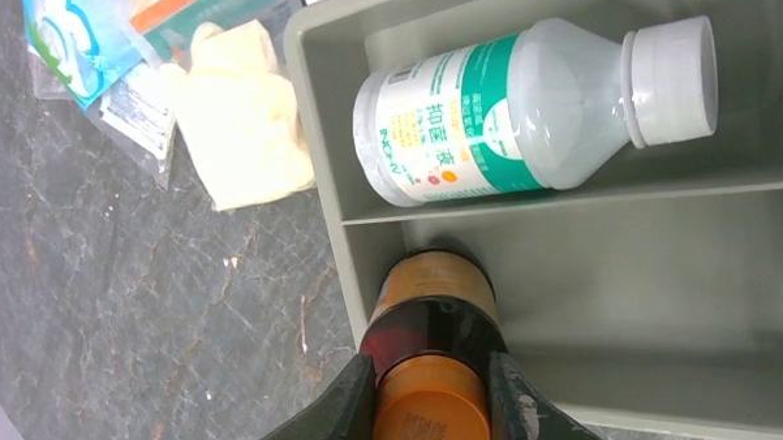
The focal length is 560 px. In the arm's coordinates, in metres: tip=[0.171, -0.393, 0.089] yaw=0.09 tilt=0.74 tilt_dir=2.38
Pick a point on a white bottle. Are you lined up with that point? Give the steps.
White bottle: at (504, 106)
Where the gripper would land, going straight down: (538, 287)
Gap right in the picture: about 0.006 m (measured in the arm's xy plane; from this camera angle, the point appears left of the landing spot)
Gap up in the picture: about 0.065 m
Picture right, in the arm's axes = (cos(yaw), sin(yaw)) = (cos(0.09), sin(0.09)) = (0.996, 0.090)
Picture up, in the arm's axes = (-sin(yaw), cos(yaw)) = (-0.090, 0.996)
Move = gap right * picture right + gap up * picture up = 0.006 * (0.996, 0.090) + 0.065 * (-0.090, 0.996) = (0.000, 0.065) m
Goal = tip + move = (0.171, -0.393) + (0.000, 0.065) = (0.171, -0.328) m
Distance to move = sqrt(0.000^2 + 0.065^2) = 0.065 m
Lined up (within 0.02 m)? 0.065 >= 0.02, so no
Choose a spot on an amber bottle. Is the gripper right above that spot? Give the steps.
Amber bottle: at (434, 310)
Where the gripper would land, going straight down: (538, 287)
Gap right in the picture: about -0.006 m
Gap up in the picture: about 0.011 m (measured in the arm's xy plane; from this camera angle, the point appears below the landing spot)
Picture right, in the arm's axes = (cos(yaw), sin(yaw)) = (cos(0.09), sin(0.09)) = (0.996, 0.090)
Picture up, in the arm's axes = (-sin(yaw), cos(yaw)) = (-0.090, 0.996)
Move = gap right * picture right + gap up * picture up = -0.006 * (0.996, 0.090) + 0.011 * (-0.090, 0.996) = (-0.007, 0.010) m
Goal = tip + move = (0.171, -0.393) + (-0.007, 0.010) = (0.164, -0.383) m
Distance to move = sqrt((-0.007)^2 + 0.010^2) = 0.012 m
Lined up (within 0.02 m)? 0.012 < 0.02, so yes
